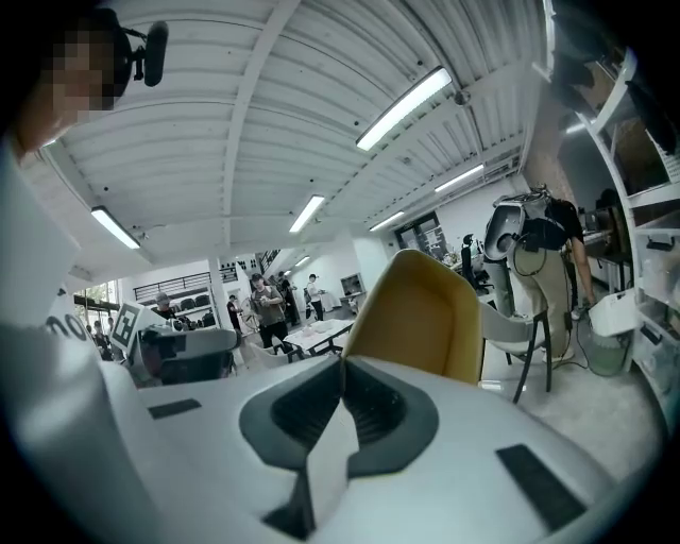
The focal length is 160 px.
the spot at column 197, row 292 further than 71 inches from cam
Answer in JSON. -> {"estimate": true}
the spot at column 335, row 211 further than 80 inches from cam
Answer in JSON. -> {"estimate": true}
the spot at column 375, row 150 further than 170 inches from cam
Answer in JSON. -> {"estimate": false}
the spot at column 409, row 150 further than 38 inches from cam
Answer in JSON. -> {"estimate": true}
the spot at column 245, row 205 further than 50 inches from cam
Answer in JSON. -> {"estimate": true}
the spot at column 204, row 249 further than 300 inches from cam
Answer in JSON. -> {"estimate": false}
